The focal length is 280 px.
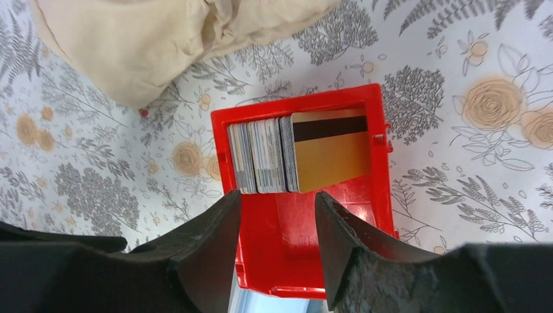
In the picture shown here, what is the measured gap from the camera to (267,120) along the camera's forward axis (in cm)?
19.9

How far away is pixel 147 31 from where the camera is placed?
257mm

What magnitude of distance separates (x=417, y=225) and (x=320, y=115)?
0.139m

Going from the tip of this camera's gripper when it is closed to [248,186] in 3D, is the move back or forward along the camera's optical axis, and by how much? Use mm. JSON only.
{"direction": "forward", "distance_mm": 63}

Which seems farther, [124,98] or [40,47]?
[40,47]

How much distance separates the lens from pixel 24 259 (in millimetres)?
33

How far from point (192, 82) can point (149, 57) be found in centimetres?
4.7

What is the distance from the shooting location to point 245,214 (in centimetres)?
23.4

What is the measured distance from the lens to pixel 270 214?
278mm

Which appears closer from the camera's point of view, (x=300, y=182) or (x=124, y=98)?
(x=300, y=182)

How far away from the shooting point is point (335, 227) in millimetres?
92

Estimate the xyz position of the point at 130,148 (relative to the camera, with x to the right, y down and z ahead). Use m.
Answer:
(-0.182, -0.014, 0.343)

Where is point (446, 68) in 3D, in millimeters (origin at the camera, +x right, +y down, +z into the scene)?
(132, -73, 221)

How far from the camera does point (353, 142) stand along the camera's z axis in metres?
0.218

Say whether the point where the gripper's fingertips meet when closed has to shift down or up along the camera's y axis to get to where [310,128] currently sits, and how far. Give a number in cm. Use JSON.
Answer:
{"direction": "up", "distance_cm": 4.0}

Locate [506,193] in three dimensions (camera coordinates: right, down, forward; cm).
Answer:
(18.0, 2.7, 22.1)

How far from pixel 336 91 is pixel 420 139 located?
103mm

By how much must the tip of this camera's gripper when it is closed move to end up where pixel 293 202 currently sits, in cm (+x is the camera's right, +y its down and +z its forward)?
(1.5, 2.4, 13.2)

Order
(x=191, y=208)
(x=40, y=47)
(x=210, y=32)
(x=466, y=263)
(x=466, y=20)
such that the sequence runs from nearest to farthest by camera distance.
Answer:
1. (x=466, y=263)
2. (x=466, y=20)
3. (x=210, y=32)
4. (x=191, y=208)
5. (x=40, y=47)

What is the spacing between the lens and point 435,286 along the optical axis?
4.0cm

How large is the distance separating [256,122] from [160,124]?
0.171m

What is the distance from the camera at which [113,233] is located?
377mm

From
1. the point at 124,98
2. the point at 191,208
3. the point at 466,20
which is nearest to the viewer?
the point at 466,20

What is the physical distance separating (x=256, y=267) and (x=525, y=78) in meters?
0.258

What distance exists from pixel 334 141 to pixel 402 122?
75 mm

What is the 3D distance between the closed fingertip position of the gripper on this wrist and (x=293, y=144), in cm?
4.9

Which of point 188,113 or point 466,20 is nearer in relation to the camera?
point 466,20
